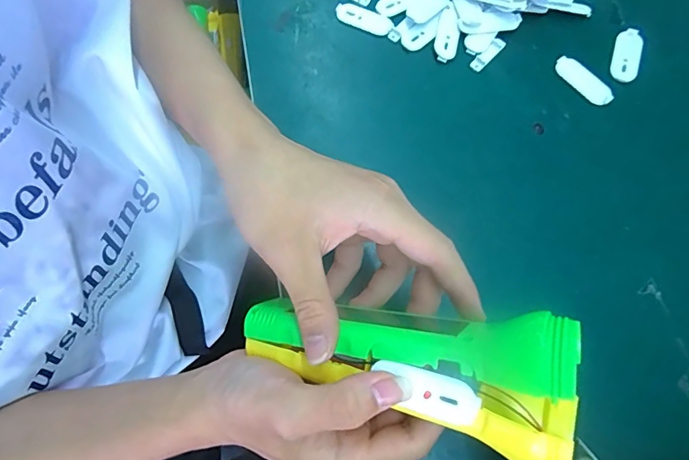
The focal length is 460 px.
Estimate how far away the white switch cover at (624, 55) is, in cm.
37.1
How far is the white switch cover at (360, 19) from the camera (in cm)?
39.1
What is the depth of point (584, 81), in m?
0.37
